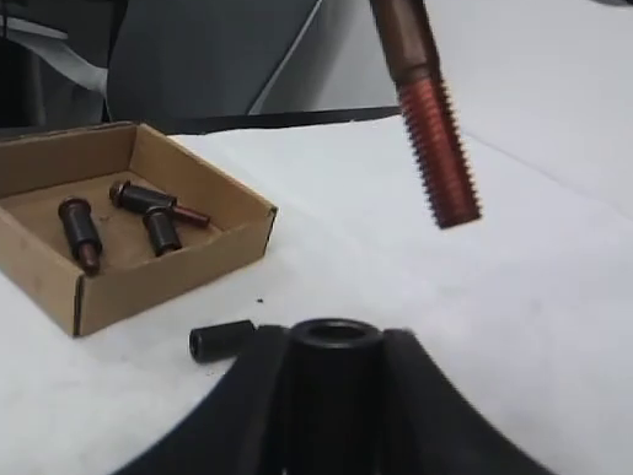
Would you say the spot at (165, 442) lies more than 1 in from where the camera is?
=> Yes
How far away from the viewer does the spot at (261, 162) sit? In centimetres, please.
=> Depth: 56.8 cm.
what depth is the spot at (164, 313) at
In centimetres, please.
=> Roughly 35.7 cm.
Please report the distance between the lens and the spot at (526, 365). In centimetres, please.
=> Around 39.1 cm.
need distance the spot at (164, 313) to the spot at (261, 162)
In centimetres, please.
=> Around 24.2 cm.
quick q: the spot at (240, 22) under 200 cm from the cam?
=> Yes
